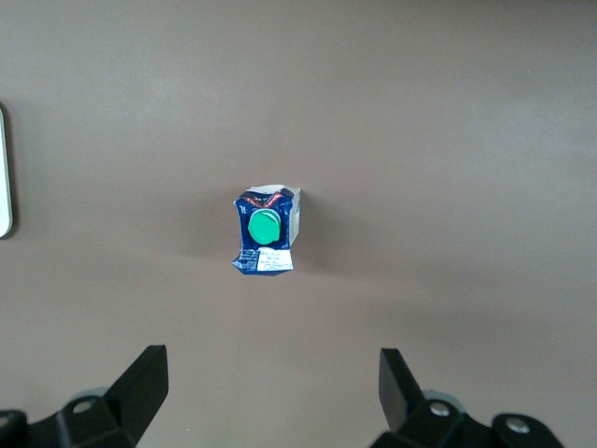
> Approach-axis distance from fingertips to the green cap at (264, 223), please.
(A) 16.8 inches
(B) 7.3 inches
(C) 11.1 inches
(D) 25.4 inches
(B) 7.3 inches
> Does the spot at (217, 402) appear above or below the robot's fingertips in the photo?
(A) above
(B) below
(B) below
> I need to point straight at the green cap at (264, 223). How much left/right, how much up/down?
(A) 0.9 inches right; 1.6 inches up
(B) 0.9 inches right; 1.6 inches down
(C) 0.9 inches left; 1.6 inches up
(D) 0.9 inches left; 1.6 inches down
(C) 0.9 inches left; 1.6 inches up
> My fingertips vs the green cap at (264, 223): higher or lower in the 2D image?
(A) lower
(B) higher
(A) lower
